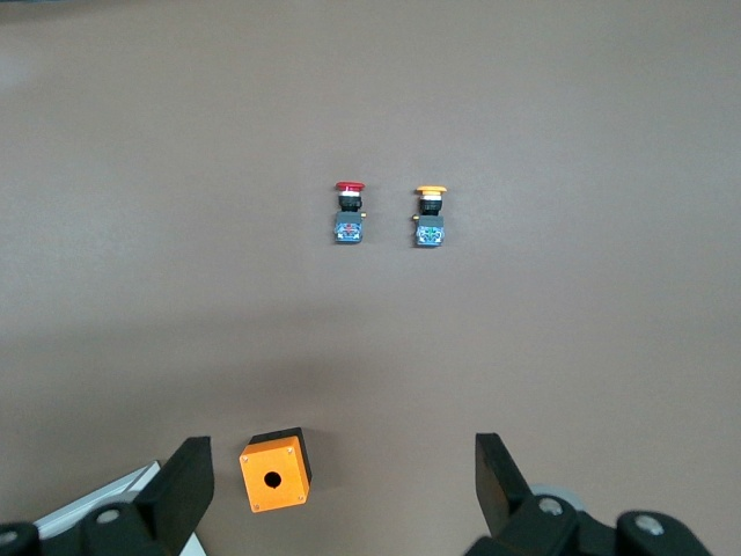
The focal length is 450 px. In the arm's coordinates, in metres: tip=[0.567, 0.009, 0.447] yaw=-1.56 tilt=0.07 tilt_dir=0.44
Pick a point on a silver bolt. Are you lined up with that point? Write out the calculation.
Silver bolt: at (646, 524)
Where the gripper would land: (371, 305)
Error right in the image ≈ 0.070 m
Error up in the image ≈ 0.011 m, ignoring height (the point only appears below the landing spot because of the viewpoint)
Image right, in the arm's axes = (cos(yaw), sin(yaw)) = (cos(-1.56), sin(-1.56)) = (0.011, -1.000)
Image up, in the arm's axes = (-sin(yaw), cos(yaw)) = (1.000, 0.011)
Move = error right × image right + error up × image up = 0.070 × (0.011, -1.000) + 0.011 × (1.000, 0.011) = (0.012, -0.070) m
Goal = tip + move = (0.567, 0.009) + (0.012, -0.070) = (0.579, -0.061) m
Distance to move = √(0.012² + (-0.070)²) = 0.071 m
Lined up (within 0.02 m)? 0.071 ≥ 0.02, so no
